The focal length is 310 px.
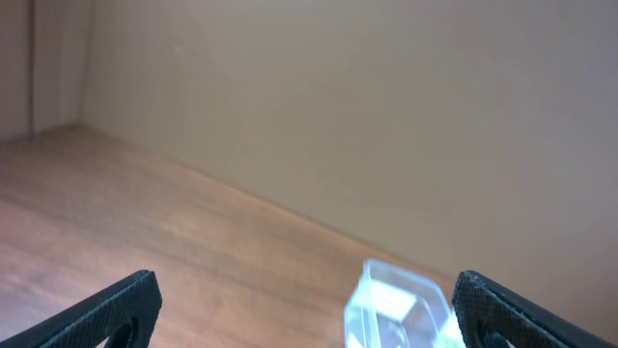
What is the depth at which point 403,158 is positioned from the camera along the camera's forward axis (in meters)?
0.617

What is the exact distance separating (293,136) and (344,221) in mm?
220

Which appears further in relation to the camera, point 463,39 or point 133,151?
point 133,151

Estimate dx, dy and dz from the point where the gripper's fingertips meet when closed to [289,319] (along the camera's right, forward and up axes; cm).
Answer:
(-2.9, 35.5, -17.4)

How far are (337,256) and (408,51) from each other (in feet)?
1.317

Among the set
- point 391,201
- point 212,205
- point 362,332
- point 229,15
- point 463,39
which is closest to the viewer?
point 362,332

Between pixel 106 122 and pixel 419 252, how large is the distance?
0.746 metres

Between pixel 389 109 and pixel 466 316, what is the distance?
1.738ft

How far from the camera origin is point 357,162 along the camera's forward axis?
0.636 meters

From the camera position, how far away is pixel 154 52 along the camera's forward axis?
0.602m

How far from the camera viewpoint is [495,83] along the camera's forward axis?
537mm

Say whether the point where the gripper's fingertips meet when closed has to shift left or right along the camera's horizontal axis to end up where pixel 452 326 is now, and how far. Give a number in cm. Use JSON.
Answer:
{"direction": "right", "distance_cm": 20.1}

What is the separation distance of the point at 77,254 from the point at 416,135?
1.872 ft

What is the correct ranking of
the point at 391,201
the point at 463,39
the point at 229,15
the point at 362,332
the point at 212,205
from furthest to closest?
1. the point at 391,201
2. the point at 212,205
3. the point at 229,15
4. the point at 463,39
5. the point at 362,332

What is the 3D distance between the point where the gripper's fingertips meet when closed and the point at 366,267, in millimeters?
388

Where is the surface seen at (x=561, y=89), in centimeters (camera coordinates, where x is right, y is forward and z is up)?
(42.7, 52.5, 14.5)

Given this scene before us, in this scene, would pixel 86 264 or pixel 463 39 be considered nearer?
pixel 86 264

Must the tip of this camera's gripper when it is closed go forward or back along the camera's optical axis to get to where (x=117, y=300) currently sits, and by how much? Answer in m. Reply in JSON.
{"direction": "back", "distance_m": 0.020}

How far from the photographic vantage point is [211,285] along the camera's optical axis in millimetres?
449

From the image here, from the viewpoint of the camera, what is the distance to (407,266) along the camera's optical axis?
27.19 inches

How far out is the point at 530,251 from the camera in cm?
66.0

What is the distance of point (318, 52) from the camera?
1.836 ft

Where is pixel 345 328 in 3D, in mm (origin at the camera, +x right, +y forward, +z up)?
(53, 468, -229)

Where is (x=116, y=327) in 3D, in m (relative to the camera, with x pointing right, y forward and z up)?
(-0.047, 0.075, -0.037)

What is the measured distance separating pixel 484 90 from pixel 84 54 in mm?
768

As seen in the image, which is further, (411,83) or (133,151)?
(133,151)

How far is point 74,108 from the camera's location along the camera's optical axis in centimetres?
65.7
